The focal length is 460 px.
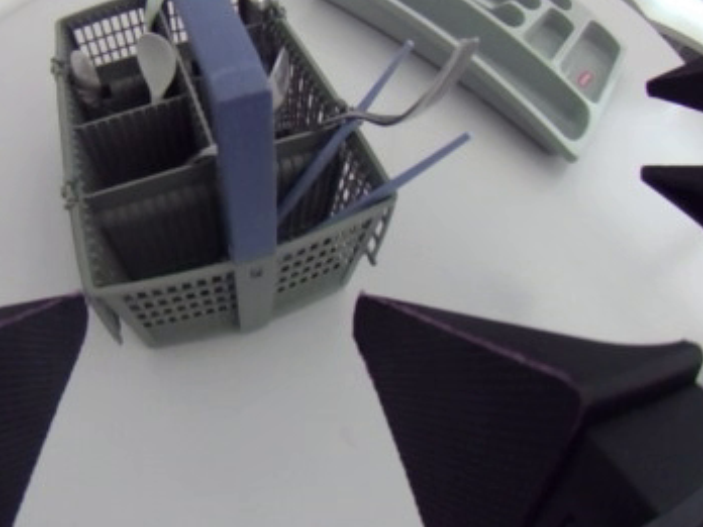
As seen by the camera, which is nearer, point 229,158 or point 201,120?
point 229,158

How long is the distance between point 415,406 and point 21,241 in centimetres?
32.9

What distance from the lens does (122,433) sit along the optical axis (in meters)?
0.251

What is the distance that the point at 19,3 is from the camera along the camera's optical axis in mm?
392

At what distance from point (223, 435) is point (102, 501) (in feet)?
0.299

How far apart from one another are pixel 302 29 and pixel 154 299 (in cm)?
35.0

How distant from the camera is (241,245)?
0.181 meters

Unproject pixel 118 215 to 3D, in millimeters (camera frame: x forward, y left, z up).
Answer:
(213, 119, 24)

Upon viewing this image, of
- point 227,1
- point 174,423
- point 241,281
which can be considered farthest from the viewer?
point 174,423

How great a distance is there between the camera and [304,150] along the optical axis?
0.223 m

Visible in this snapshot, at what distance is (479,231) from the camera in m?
0.362

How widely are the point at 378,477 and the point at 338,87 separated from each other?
12.77 inches

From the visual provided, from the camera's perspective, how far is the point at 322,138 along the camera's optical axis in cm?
22.4

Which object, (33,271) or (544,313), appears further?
(544,313)

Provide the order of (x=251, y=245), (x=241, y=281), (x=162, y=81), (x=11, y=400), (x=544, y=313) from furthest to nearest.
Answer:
1. (x=544, y=313)
2. (x=162, y=81)
3. (x=241, y=281)
4. (x=251, y=245)
5. (x=11, y=400)

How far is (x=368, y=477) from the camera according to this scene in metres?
0.273

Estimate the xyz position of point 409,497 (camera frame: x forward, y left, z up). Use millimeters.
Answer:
(272, -46, -151)

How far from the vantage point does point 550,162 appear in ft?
1.348

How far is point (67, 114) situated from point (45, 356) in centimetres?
19.1

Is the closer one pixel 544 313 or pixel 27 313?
pixel 27 313

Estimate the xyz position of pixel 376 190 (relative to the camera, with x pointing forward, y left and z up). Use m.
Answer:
(0.222, -0.013, 0.035)

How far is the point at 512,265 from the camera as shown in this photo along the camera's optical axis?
13.97 inches

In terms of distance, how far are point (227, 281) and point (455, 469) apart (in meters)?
0.157
